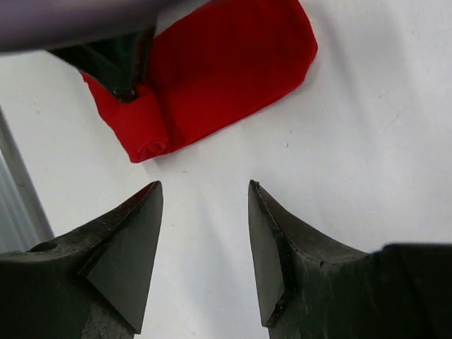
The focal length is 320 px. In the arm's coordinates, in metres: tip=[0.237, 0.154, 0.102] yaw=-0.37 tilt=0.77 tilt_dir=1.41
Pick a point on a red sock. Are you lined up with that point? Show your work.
Red sock: pixel (238, 54)
Where the gripper would land, going straight down: (234, 160)
Error right in the picture ~ 0.004 m
Error up in the picture ~ 0.076 m
Picture right, in the arm's axes = (cos(yaw), sin(yaw)) = (cos(-0.37), sin(-0.37)) = (0.932, -0.362)
Picture up, in the arm's axes = (-sin(yaw), cos(yaw)) = (0.362, 0.932)
Move = error right * picture right + error up * picture up = 0.004 * (0.932, -0.362) + 0.076 * (0.362, 0.932) = (0.031, 0.069) m
Goal = tip + move = (0.237, 0.154) + (0.031, 0.069) = (0.268, 0.223) m
Length of the move = sqrt(0.031**2 + 0.069**2) = 0.076 m
Lined up (within 0.02 m)? 0.076 >= 0.02, so no
